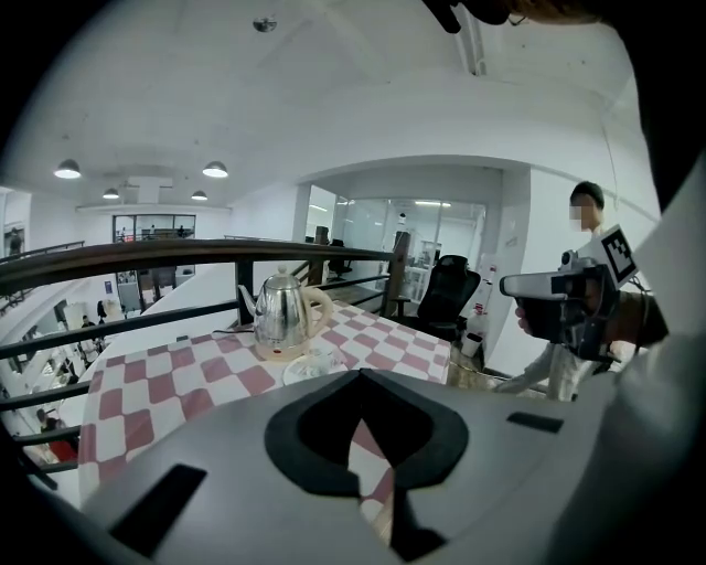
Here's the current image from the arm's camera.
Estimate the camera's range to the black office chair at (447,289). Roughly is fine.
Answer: Depth: 134 cm.
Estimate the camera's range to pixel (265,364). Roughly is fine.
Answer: Depth: 37 cm.
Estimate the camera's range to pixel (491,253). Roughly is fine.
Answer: Depth: 252 cm.
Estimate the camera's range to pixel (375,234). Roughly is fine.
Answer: Depth: 407 cm.
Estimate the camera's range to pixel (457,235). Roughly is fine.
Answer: Depth: 312 cm.
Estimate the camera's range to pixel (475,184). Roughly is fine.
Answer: Depth: 247 cm.
